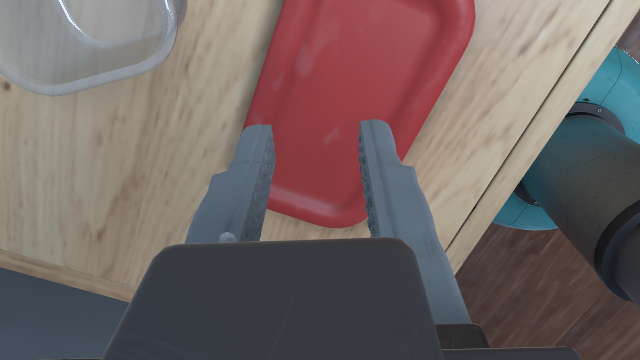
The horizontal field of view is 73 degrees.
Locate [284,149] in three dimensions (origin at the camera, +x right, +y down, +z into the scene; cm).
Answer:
(-2.2, -1.9, 26.3)

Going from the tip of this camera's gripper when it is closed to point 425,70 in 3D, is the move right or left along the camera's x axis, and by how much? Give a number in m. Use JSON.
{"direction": "right", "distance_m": 0.059}

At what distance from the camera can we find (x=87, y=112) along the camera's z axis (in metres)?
0.269

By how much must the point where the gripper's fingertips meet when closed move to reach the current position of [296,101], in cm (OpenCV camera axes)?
(-1.2, -3.0, 7.9)

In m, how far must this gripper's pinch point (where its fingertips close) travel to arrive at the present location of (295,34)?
0.083

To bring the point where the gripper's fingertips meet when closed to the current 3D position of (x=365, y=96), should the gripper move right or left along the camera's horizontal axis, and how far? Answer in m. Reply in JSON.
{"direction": "right", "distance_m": 0.027}

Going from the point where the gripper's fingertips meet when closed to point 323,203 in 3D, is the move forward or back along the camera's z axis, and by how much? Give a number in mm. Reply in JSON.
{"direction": "forward", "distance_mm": 115}

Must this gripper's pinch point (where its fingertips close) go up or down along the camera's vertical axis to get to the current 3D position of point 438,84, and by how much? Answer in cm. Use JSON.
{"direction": "up", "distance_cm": 3.7}

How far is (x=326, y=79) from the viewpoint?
23.9cm

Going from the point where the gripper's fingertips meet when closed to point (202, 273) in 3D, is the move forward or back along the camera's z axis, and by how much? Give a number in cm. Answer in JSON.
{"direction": "back", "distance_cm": 12.1}

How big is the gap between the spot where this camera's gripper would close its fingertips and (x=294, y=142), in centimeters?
9.4

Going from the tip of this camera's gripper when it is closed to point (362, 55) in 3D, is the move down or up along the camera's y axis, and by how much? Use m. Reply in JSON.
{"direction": "up", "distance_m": 0.052}

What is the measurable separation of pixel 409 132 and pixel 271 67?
0.087 meters

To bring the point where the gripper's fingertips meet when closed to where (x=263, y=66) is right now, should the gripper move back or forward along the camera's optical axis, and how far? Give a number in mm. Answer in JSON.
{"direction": "forward", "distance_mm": 66}

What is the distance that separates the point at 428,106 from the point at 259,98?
9.5 centimetres

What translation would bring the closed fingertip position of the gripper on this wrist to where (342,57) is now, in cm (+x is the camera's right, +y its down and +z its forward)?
(1.4, -5.1, 6.5)

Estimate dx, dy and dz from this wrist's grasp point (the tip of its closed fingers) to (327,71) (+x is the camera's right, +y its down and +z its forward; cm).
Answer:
(0.6, -4.5, 6.9)

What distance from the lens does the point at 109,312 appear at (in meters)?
0.445

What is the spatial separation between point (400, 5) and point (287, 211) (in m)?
0.141

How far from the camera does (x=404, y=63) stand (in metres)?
0.234
